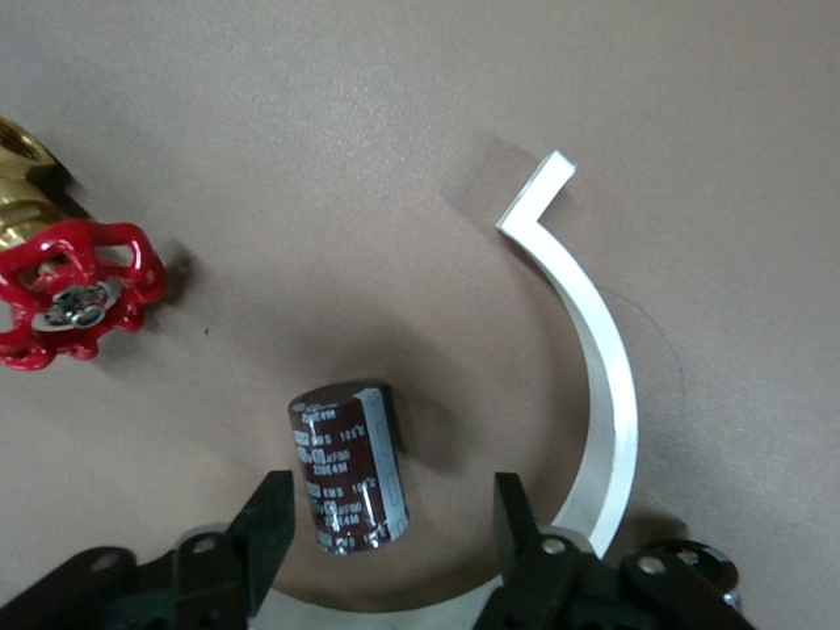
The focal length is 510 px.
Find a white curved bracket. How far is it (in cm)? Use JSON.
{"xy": [600, 393], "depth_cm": 15.9}
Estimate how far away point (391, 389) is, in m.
0.173
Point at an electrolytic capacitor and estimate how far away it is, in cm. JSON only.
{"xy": [348, 466], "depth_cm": 14.9}
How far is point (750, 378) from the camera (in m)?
0.170
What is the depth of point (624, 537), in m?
0.179
